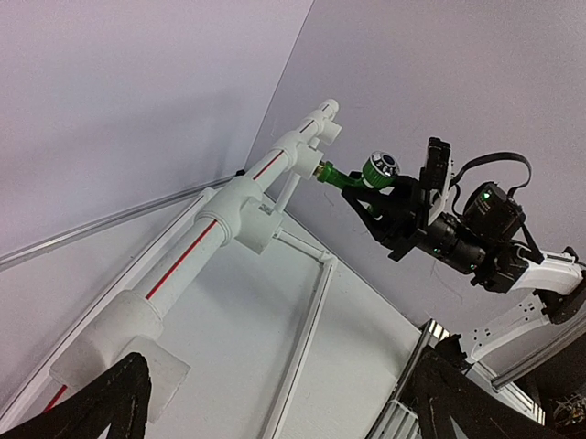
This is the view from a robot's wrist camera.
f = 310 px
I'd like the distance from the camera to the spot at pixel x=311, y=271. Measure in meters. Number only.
0.793

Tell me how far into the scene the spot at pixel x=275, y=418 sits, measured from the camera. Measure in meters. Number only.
0.473

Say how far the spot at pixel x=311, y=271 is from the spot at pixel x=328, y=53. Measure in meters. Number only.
0.566

